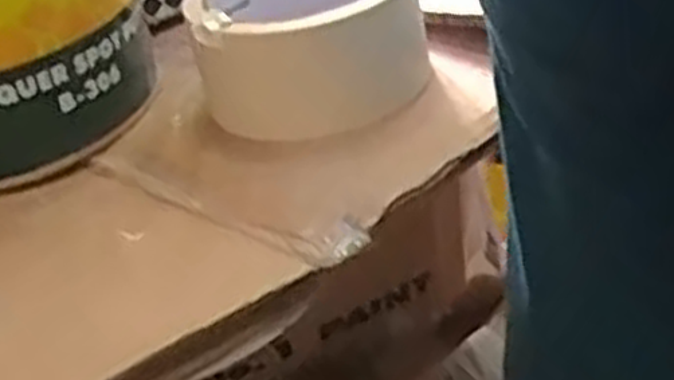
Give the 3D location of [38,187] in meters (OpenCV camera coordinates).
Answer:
(-0.118, -0.001, 0.426)

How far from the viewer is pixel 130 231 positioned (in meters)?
0.39

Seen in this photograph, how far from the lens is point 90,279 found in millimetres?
366

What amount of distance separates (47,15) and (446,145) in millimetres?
157

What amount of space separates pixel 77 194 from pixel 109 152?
3.0 cm

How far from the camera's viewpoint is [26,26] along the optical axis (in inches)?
15.59

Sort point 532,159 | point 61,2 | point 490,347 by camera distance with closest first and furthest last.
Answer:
1. point 532,159
2. point 61,2
3. point 490,347

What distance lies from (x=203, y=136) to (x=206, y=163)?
0.83 inches

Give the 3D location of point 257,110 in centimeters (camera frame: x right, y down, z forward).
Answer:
(-3.2, -3.2, 42.4)

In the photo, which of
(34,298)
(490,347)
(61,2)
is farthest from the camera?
(490,347)

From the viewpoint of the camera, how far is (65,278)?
1.206 feet

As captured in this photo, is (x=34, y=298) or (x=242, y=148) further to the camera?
(x=242, y=148)

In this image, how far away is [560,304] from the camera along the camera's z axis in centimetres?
31.7

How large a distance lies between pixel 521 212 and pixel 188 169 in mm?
155

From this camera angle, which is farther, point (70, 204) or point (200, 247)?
point (70, 204)

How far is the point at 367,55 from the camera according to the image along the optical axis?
1.356ft

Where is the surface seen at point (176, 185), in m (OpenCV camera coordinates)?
(-0.062, -0.002, 0.412)

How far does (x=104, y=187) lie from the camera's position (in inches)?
16.74

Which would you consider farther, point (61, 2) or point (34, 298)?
point (61, 2)

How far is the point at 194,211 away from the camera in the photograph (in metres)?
0.40

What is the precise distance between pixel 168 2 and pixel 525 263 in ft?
1.05

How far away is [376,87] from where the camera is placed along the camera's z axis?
42.3cm

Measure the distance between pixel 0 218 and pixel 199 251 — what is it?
88 mm
